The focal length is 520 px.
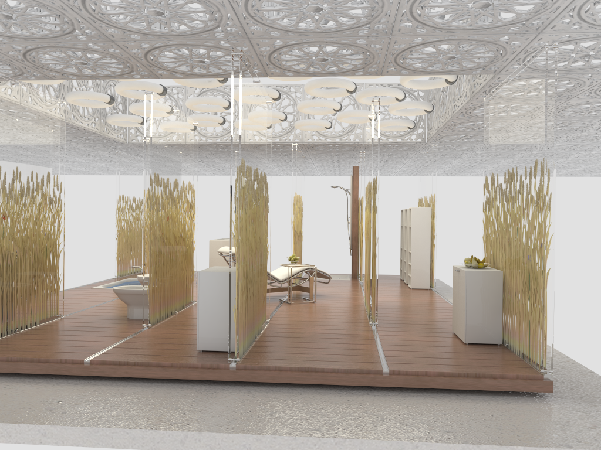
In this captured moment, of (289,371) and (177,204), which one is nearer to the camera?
(289,371)

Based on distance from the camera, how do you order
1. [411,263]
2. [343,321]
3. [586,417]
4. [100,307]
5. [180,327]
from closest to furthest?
[586,417]
[180,327]
[343,321]
[100,307]
[411,263]

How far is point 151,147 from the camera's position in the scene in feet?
18.7

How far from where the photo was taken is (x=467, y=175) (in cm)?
1710

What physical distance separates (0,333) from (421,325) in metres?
4.45

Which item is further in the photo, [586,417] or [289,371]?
[289,371]

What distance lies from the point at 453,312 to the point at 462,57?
104 inches

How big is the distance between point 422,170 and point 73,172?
12388mm

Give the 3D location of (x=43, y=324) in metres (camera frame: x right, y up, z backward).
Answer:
(-2.90, -1.12, -5.87)

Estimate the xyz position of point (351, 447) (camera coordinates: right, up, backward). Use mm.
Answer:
(316, -1389, -3237)

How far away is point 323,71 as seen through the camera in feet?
18.3

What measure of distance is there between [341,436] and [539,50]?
3.34 m

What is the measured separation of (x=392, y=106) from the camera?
831 cm

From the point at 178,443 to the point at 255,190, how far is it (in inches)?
95.8

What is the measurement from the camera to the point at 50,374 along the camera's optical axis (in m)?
4.52

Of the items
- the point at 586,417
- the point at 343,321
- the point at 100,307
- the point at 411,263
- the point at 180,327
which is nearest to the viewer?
the point at 586,417

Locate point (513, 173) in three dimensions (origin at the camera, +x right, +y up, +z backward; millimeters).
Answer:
(1971, 481, -4821)

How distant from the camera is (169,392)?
4.07 meters

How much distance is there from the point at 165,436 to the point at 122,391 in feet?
3.07

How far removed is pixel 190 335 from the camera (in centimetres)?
538

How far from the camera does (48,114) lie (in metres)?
5.90

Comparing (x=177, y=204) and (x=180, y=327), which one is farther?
(x=177, y=204)

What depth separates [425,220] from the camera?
933 centimetres
